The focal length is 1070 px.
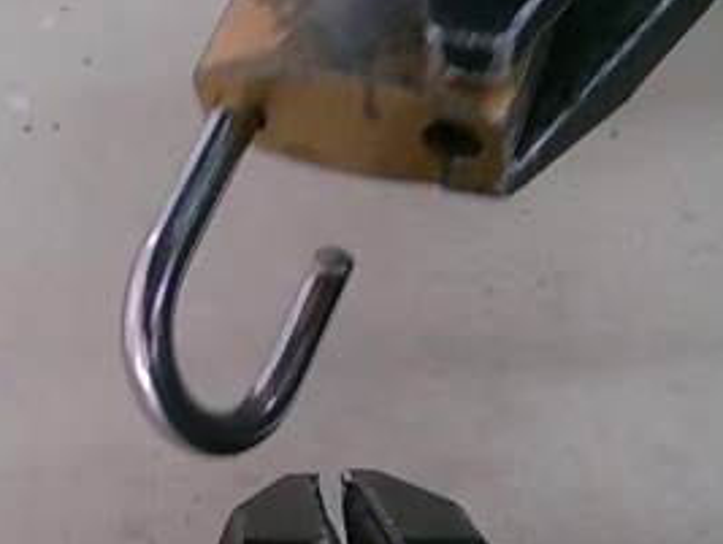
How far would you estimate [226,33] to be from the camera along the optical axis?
89 millimetres

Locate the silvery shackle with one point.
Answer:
(147, 326)

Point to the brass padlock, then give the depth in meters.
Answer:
[356,44], 0.083 meters

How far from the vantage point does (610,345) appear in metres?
0.201

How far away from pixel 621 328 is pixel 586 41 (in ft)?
0.395

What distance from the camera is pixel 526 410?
18.9 cm

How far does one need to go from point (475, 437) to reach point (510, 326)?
28 millimetres

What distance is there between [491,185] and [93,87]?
18.8 cm

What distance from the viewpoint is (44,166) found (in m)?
0.231

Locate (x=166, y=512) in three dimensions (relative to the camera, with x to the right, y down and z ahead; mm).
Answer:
(-32, 39, 169)

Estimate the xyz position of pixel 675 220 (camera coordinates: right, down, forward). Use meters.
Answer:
(0.063, -0.009, 0.227)

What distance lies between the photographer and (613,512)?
0.175m

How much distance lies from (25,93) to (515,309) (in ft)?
0.415

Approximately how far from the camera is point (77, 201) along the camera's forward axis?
0.223 meters

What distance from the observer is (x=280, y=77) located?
8.4 centimetres

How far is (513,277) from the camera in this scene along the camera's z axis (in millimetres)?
213
